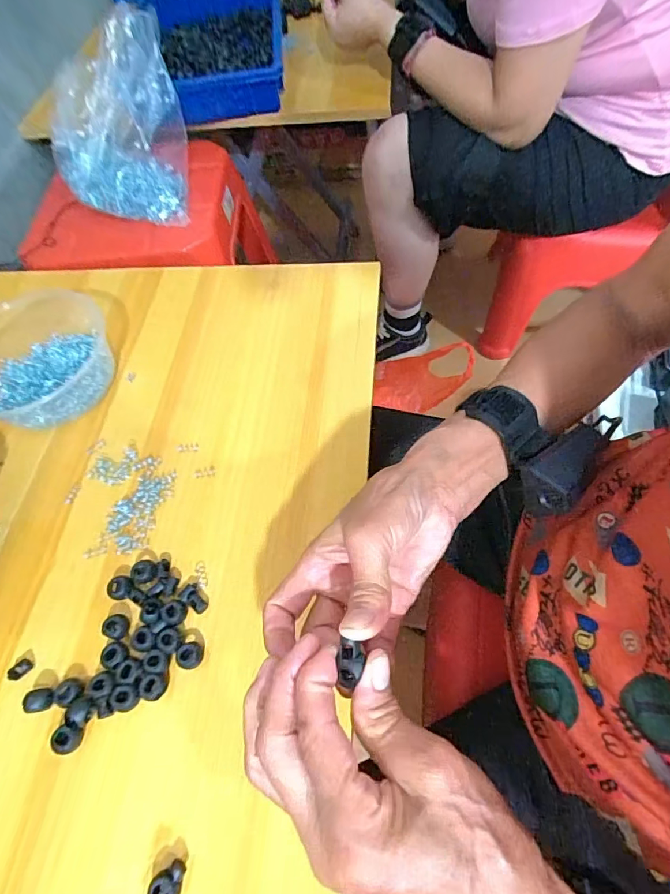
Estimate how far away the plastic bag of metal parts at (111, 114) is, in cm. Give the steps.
Edge pixels: (119, 4), (119, 218)
Actual size ≈ 25.6 cm
Size in pixels = 218 − 4 = 214 px
Focal length ≈ 460 px
Distance from the camera = focal length × actual size ÷ size in pixels = 460 × 25.6 ÷ 214 = 55.0 cm
